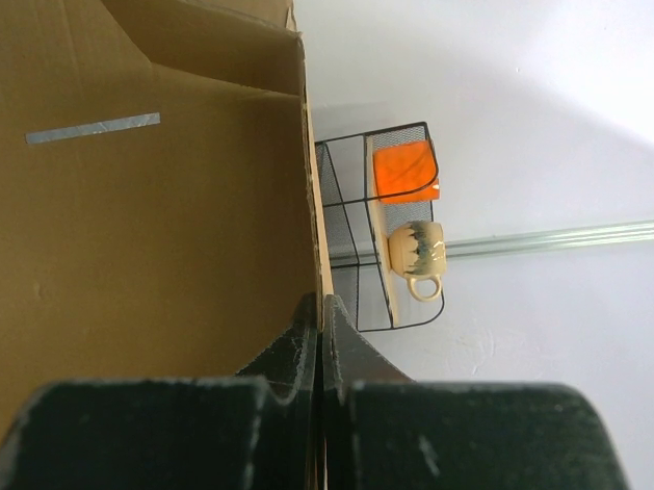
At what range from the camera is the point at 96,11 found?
0.152 m

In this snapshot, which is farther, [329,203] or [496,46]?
[329,203]

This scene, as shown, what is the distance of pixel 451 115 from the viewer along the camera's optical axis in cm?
65.8

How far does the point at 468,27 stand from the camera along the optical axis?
0.564 metres

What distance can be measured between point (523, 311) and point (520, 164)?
10.22 inches

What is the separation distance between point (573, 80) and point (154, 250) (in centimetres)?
67.2

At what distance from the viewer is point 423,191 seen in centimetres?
56.4

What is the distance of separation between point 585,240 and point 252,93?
0.837m

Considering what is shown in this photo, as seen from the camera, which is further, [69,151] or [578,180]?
[578,180]

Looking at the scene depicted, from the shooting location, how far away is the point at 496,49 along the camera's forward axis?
58.2 cm

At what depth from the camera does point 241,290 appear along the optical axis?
0.527ft

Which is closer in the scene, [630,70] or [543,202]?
[630,70]

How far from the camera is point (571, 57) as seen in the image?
0.582 metres

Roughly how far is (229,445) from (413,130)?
613mm

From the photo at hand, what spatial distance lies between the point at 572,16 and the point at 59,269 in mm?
667

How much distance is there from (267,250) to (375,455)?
135mm

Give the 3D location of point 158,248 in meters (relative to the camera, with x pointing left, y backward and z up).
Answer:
(0.065, -0.157, -0.001)

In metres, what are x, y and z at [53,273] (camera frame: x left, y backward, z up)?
(0.100, -0.148, -0.010)

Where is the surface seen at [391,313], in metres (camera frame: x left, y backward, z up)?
(-0.106, -0.668, -0.113)

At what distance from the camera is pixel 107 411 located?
0.106ft

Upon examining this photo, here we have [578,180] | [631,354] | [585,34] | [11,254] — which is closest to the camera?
[11,254]

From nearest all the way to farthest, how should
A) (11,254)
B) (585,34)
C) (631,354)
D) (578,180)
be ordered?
(11,254) < (585,34) < (631,354) < (578,180)

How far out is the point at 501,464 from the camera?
30mm
